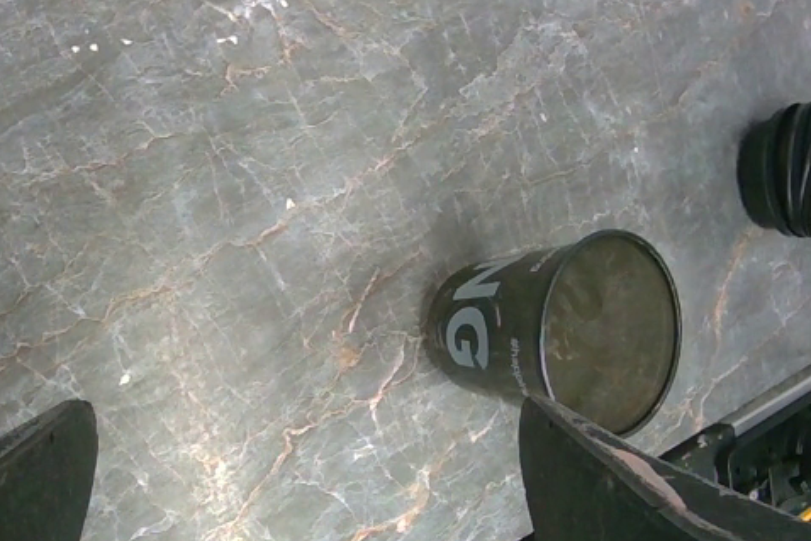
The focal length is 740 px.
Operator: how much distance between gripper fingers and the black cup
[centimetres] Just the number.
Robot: 17.1
